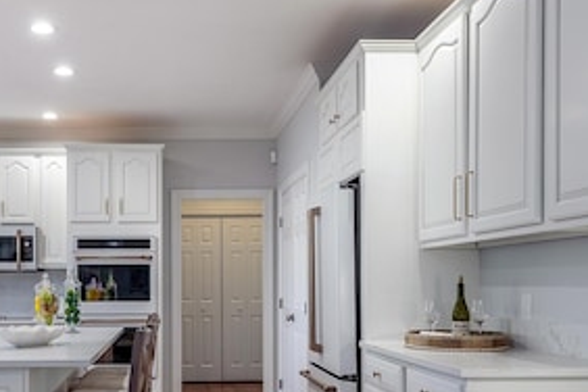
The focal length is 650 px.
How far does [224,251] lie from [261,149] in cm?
224

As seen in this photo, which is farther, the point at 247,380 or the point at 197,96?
the point at 247,380

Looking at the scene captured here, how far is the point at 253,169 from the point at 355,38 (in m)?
2.31

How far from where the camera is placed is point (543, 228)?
2468mm

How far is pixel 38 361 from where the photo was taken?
7.70 ft

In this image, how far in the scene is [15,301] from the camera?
571 centimetres

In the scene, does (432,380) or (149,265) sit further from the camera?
(149,265)

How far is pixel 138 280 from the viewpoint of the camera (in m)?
5.43

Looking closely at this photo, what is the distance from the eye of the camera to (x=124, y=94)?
5149 mm

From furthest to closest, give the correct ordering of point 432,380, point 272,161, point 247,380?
point 247,380, point 272,161, point 432,380

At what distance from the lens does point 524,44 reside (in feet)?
8.63

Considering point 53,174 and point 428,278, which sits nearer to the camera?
point 428,278

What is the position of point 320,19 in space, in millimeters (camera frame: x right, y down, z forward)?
(115, -977, 3946)

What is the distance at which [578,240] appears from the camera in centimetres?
277

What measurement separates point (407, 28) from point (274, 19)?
842mm

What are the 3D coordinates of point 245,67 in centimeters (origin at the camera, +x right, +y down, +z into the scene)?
(-37, -87, 467)

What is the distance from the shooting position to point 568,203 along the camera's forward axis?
2.33m

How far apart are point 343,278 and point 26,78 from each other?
277 cm

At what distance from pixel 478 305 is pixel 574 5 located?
4.98 feet

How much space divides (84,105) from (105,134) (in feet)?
2.55

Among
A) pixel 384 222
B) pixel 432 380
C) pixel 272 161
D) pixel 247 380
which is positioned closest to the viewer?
pixel 432 380

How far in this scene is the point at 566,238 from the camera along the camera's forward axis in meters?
2.82

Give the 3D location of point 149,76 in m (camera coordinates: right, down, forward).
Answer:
(-1.06, -0.85, 4.74)
